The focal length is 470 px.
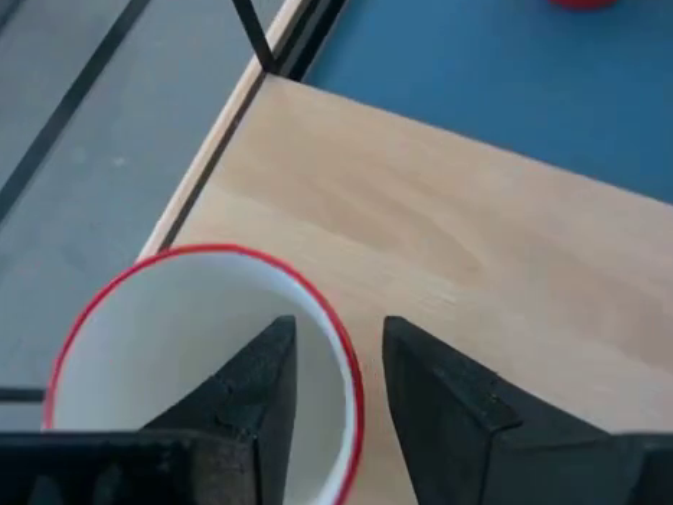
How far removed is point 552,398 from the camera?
203 millimetres

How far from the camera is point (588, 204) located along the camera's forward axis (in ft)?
0.737

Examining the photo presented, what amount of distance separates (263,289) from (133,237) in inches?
53.41

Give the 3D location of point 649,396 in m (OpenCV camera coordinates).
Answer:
(0.126, 0.058, 0.199)

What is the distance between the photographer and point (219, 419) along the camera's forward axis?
6.0 centimetres

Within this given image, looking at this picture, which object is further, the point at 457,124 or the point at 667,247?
the point at 457,124

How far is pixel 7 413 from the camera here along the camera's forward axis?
118.9cm

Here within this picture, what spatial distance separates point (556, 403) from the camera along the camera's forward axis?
20.2 cm

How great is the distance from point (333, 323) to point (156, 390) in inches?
2.43

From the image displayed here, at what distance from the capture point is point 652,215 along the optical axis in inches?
8.66

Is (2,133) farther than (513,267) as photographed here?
Yes

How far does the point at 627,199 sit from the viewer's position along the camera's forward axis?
22.3cm

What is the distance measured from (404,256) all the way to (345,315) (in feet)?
0.131

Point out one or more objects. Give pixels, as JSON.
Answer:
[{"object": "white mug", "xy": [201, 371]}]

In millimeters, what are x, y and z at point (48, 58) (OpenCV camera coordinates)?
(-1092, -736, 1671)

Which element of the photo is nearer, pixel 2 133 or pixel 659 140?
pixel 659 140

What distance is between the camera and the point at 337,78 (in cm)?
31.3

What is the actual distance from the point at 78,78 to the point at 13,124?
0.975ft
